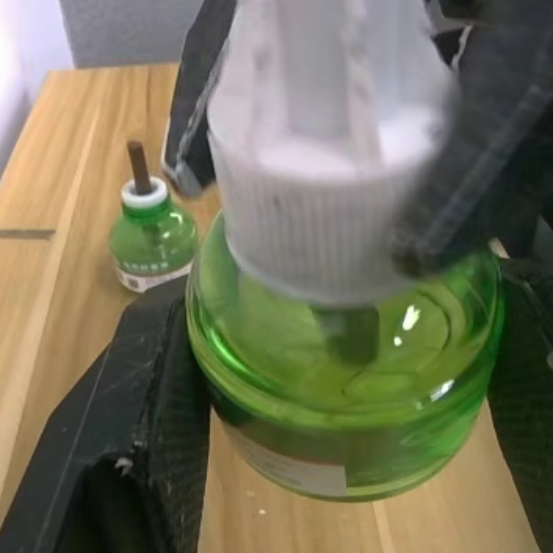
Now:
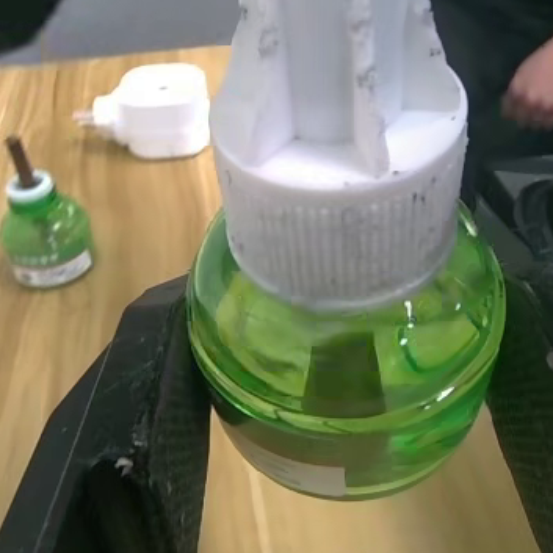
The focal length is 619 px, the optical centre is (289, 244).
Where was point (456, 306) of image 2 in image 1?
moved
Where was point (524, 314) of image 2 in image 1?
on the gripper
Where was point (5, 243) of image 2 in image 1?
[114, 248]
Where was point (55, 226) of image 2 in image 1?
[165, 234]
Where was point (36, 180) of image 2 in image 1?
[152, 187]
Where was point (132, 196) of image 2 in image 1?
hidden
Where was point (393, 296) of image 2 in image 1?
moved
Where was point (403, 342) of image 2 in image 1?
moved
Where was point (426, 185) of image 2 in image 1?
moved
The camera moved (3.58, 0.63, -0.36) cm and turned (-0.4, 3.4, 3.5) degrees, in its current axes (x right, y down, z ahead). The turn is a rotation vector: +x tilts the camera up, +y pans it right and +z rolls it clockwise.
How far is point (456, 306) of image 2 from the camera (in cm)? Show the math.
In image 1: it moved, so can't triangulate
Depth by eye ~ 7.0 cm
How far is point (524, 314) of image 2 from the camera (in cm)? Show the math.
In image 1: it moves with the camera, so can't triangulate
Depth by eye ~ 7.4 cm
